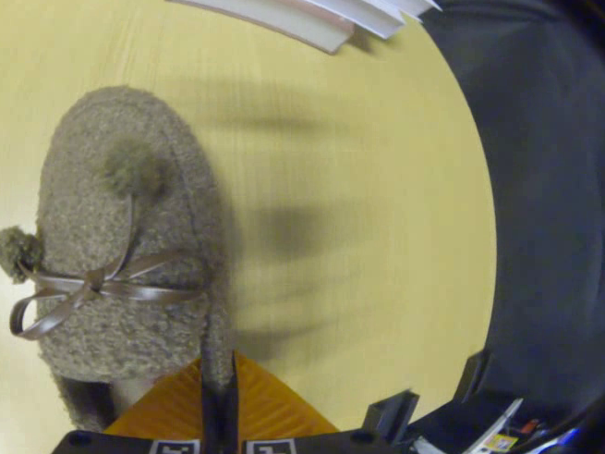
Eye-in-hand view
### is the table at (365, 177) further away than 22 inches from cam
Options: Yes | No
No

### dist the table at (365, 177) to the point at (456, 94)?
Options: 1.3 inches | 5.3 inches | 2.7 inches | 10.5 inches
10.5 inches

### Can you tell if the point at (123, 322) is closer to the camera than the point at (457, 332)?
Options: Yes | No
Yes

